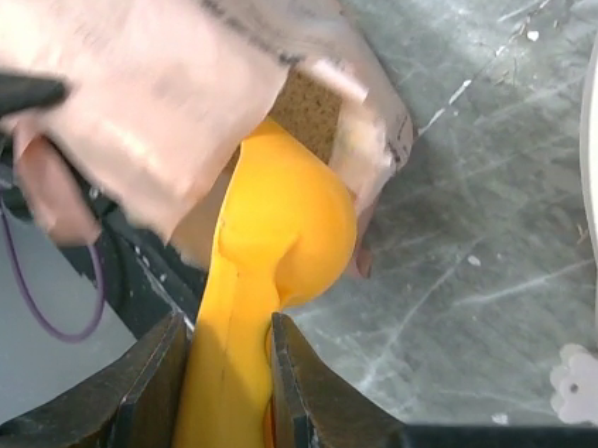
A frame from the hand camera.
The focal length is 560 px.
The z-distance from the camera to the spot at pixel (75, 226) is one hundred fifty-four millimetres.
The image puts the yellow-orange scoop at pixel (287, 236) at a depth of one hundred seventy-three millimetres.
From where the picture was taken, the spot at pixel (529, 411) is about three hundred sixty-five millimetres away.
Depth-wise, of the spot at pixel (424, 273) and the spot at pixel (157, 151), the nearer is the spot at pixel (157, 151).
